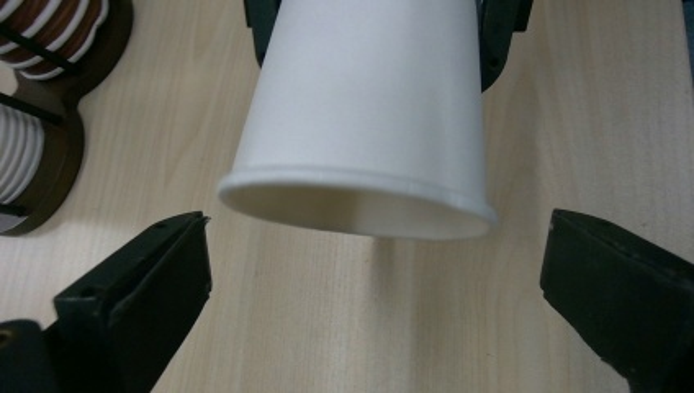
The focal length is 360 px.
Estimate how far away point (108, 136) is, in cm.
23.9
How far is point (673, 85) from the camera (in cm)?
14.5
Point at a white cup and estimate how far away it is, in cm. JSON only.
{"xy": [360, 161], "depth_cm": 6.9}
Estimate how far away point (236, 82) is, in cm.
21.6
